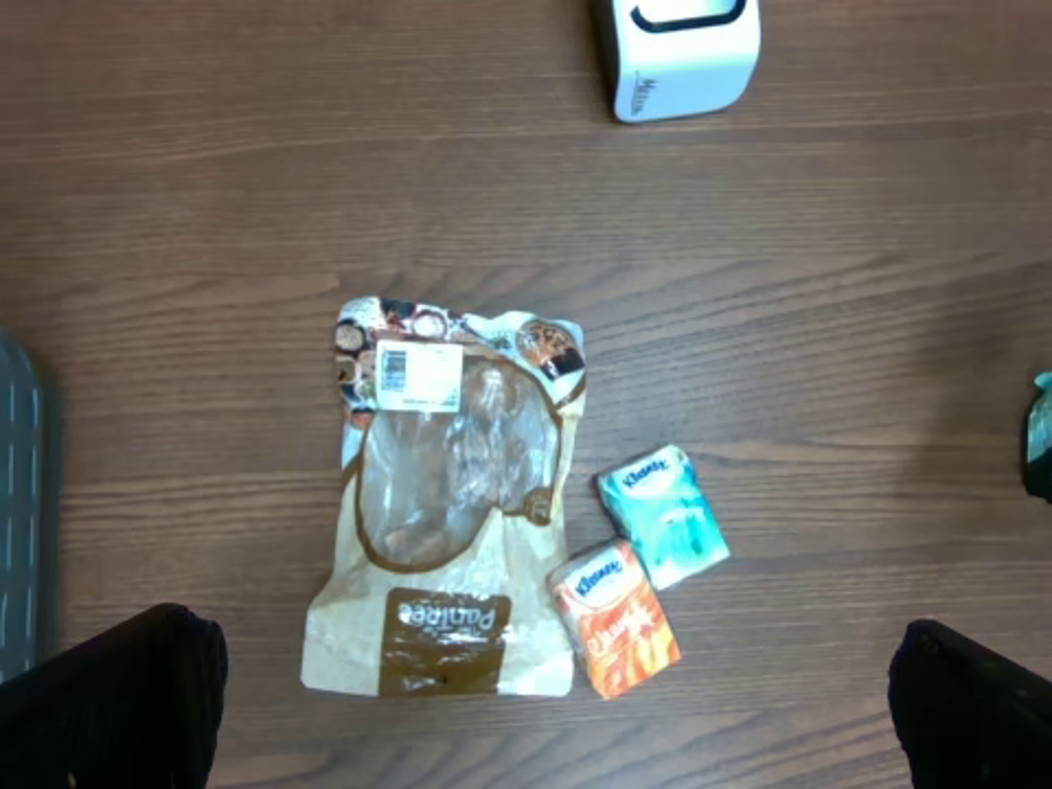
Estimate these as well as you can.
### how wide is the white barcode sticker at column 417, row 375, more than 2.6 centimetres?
Yes.

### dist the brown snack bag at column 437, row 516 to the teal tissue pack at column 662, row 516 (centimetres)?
13.0

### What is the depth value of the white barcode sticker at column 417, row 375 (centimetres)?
41.0

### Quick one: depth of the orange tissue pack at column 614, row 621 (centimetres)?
39.9

